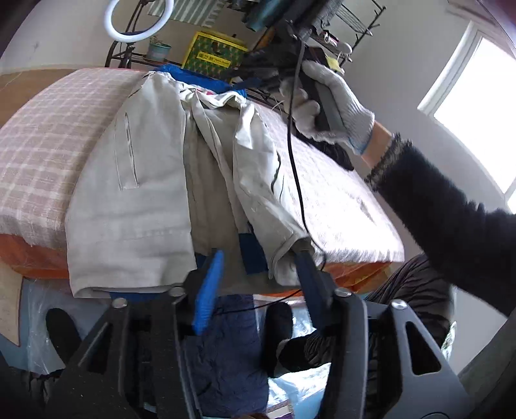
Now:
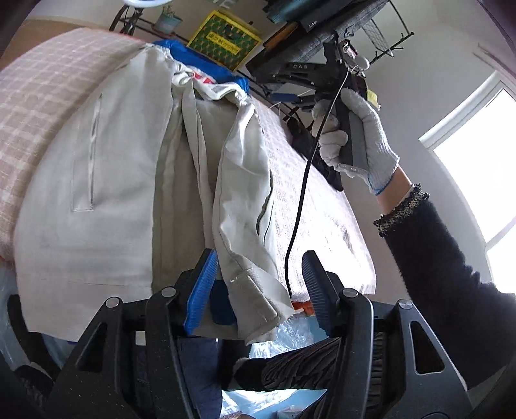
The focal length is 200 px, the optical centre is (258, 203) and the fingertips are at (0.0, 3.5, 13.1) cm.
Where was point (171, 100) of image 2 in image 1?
[183, 111]
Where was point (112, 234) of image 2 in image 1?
[156, 200]
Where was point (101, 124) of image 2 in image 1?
[132, 133]
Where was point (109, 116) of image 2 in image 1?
[137, 127]
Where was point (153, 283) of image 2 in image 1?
[192, 233]
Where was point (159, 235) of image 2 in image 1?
[193, 203]
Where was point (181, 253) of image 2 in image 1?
[213, 214]
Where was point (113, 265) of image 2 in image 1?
[158, 221]
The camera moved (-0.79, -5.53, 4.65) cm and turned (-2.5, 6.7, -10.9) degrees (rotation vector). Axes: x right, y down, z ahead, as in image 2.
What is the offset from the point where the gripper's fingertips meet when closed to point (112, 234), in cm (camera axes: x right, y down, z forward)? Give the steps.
Match in image 1: (156, 200)
Lens distortion: too large to triangulate
Estimated depth ≈ 12.2 cm
Right of the camera ≈ -11.2 cm
Down from the camera ≈ 2.3 cm
From the fingertips = (right, down, depth) - fingertips = (-11.2, 2.3, 12.2) - (0.0, 3.5, 13.1) = (-11.2, -1.2, -0.9) cm
Between the fingers? no
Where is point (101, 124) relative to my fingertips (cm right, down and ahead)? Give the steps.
Match in image 1: (132, 133)
Lens distortion: too large to triangulate
Estimated depth ≈ 15.0 cm
Right of the camera ≈ -16.7 cm
Down from the camera ≈ -8.4 cm
From the fingertips = (right, down, depth) - fingertips = (-16.7, -8.4, 15.0) - (0.0, 3.5, 13.1) = (-16.7, -11.9, 1.9) cm
Between the fingers? no
